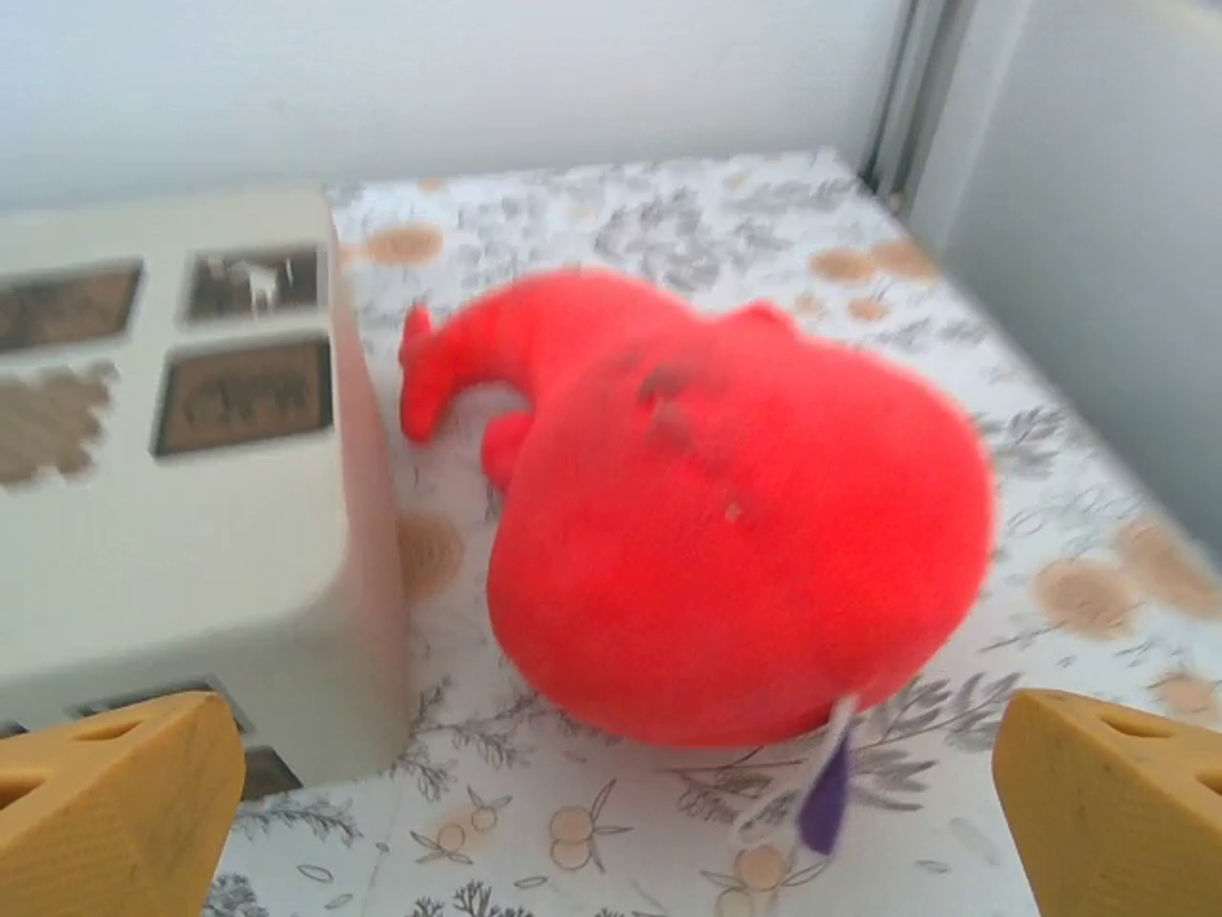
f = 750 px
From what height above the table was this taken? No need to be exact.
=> 204 mm
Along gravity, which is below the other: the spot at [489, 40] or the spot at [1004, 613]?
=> the spot at [1004, 613]
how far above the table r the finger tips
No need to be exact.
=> 113 mm
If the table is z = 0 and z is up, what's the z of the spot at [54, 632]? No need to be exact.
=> 82 mm
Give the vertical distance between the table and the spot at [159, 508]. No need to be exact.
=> 83 mm
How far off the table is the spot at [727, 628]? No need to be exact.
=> 73 mm
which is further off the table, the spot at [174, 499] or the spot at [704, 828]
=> the spot at [174, 499]
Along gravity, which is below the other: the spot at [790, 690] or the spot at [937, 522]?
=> the spot at [790, 690]
